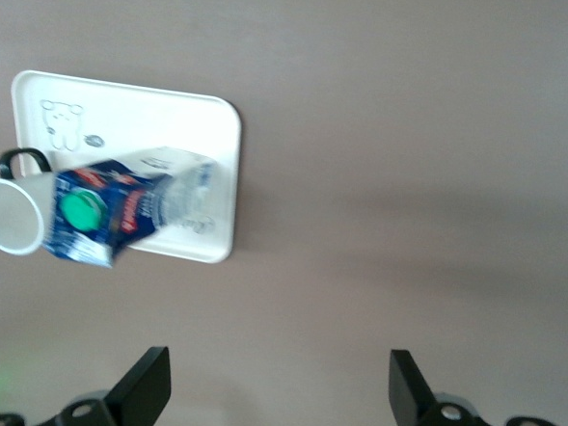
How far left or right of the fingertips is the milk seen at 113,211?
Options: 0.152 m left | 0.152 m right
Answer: 0.152 m left
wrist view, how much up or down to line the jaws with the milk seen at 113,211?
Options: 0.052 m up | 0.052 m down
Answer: 0.052 m up
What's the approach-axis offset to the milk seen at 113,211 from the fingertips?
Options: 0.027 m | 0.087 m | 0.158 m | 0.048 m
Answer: 0.158 m
